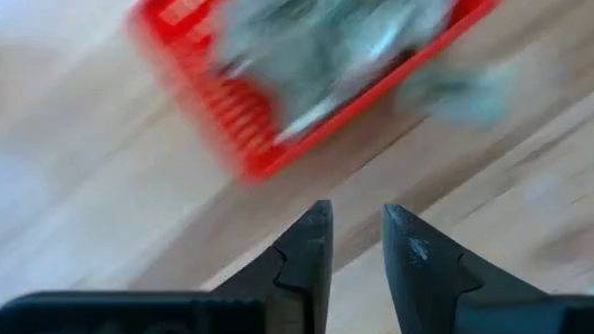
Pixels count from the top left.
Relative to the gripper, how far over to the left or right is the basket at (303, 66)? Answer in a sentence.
The side offset from the fingertips to the basket at (303, 66) works out to 25 mm left.
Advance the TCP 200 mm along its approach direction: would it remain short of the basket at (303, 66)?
Nope.
